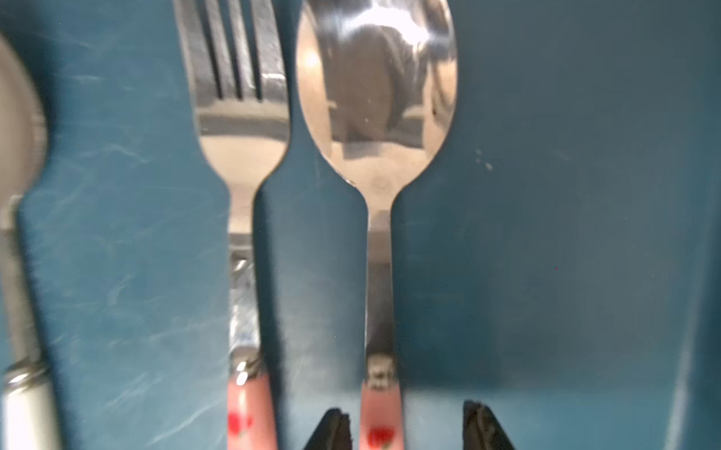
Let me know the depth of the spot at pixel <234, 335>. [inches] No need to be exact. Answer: 4 inches
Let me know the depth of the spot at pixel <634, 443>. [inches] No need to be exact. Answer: 4 inches
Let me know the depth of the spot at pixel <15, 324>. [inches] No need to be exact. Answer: 5 inches
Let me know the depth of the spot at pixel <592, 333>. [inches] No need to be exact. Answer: 4 inches
